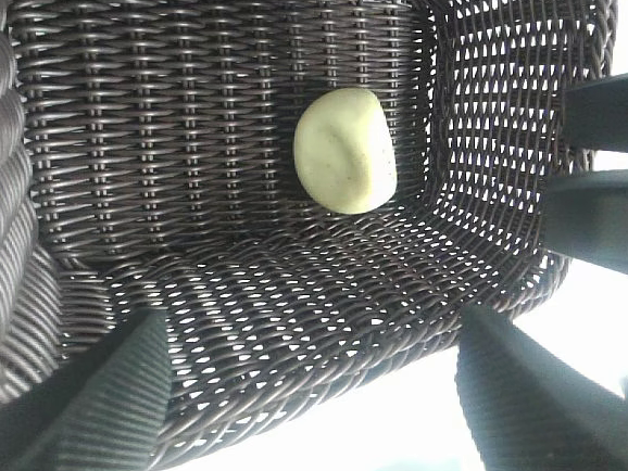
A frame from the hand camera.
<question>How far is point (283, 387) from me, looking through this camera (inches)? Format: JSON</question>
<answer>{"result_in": 8.2}</answer>
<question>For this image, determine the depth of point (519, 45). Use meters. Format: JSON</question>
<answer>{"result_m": 0.296}</answer>
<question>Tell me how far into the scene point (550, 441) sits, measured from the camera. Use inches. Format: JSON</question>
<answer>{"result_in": 3.6}</answer>
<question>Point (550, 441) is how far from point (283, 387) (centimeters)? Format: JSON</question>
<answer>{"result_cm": 12.9}</answer>
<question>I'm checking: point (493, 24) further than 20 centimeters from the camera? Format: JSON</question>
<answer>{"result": true}</answer>
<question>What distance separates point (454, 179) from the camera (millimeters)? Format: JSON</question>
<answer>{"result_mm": 351}</answer>
